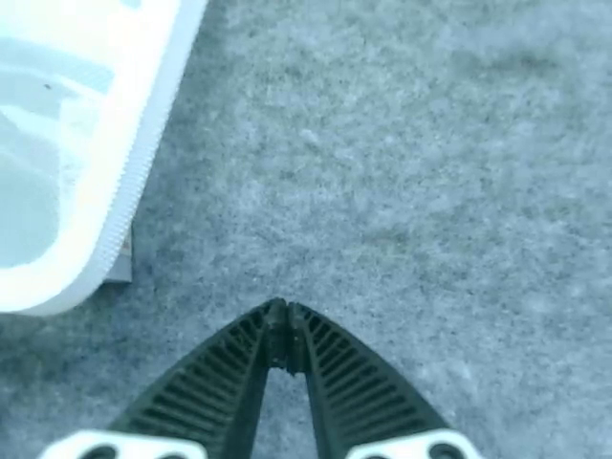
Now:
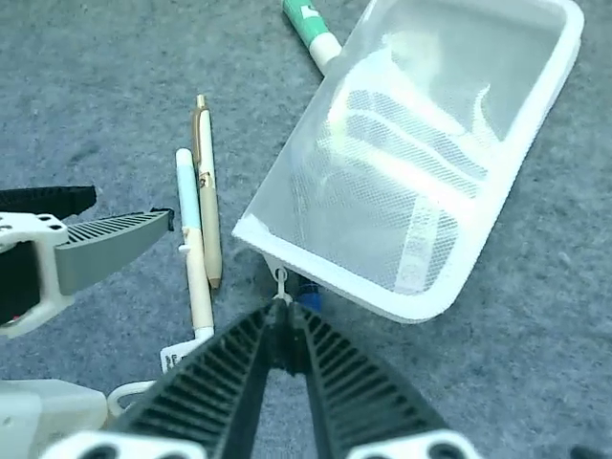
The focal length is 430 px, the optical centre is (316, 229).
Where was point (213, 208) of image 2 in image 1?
out of view
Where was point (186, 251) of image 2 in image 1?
out of view
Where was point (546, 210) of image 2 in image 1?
[274, 76]
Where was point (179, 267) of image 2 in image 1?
out of view
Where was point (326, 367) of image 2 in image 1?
on the gripper
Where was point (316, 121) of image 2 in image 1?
out of view
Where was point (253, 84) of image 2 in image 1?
out of view
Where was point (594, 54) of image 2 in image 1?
out of view
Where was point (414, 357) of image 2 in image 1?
[135, 358]
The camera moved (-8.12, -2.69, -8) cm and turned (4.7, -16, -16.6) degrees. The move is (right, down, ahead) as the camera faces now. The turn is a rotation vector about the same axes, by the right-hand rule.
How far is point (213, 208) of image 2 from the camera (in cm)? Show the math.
Same point in image 1: out of view, so can't triangulate
Estimated depth ≈ 28.1 cm
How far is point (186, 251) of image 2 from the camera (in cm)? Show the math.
Same point in image 1: out of view, so can't triangulate
Estimated depth ≈ 27.2 cm
